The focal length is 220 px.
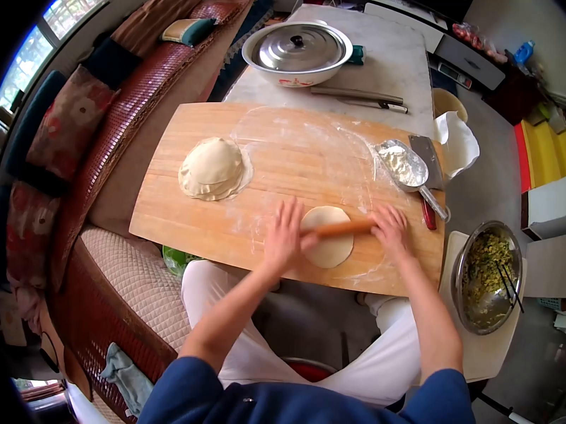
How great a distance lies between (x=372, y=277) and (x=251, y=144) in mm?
490

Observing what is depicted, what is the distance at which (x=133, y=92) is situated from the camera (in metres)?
0.835

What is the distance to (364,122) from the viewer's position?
0.602 metres

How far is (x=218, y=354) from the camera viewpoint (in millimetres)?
313

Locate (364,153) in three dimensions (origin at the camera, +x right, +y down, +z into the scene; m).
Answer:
(0.227, -0.167, 0.568)

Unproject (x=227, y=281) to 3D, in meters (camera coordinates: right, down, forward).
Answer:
(-0.145, 0.175, 0.529)

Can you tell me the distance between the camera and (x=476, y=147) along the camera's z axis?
536mm

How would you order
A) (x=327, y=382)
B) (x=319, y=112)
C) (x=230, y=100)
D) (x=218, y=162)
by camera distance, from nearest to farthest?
(x=327, y=382)
(x=218, y=162)
(x=319, y=112)
(x=230, y=100)

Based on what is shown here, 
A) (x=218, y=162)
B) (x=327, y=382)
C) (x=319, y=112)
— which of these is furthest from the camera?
(x=319, y=112)

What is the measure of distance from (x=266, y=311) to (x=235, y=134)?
736 millimetres

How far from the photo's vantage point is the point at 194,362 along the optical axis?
25.1cm

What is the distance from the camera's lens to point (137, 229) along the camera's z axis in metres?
0.559

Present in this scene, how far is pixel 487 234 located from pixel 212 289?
0.791 m

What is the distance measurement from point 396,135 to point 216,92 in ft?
3.491

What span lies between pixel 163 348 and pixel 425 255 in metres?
0.827

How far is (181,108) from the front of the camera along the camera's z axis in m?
0.686

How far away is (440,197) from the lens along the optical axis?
0.500 m

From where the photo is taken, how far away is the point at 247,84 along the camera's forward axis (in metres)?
0.698

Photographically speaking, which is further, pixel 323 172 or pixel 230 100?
pixel 230 100

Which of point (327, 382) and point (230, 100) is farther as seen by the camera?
point (230, 100)

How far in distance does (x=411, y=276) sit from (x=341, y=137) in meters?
0.420

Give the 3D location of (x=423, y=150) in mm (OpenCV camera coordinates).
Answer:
(426, -197, 548)
